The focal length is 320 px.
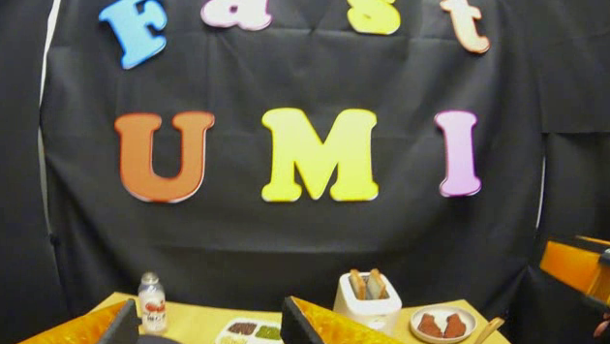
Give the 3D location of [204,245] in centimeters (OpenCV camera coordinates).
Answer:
(-28.4, 24.7, 84.2)

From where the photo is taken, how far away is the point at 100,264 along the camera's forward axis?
83.1 centimetres

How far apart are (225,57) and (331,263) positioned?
2.523 feet

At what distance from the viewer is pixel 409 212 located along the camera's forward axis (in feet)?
2.974

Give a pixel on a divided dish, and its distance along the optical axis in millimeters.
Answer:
(250, 336), 619 millimeters

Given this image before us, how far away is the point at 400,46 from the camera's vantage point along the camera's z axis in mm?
905

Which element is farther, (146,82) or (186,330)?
(146,82)

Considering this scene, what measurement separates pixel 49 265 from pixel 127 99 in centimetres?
71.9

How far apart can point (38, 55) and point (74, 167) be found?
0.490 m

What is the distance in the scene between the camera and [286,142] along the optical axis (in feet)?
2.898

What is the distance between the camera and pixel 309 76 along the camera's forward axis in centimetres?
87.9

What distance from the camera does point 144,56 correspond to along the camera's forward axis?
842 millimetres

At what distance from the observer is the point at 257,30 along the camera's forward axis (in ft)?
2.831

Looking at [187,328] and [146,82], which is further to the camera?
[146,82]

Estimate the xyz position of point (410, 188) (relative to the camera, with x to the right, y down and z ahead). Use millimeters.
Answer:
(324, 55, 906)

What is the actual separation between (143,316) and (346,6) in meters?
1.156

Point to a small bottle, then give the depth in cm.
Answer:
[152, 301], 55.7 cm

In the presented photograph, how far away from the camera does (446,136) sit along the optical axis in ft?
2.943
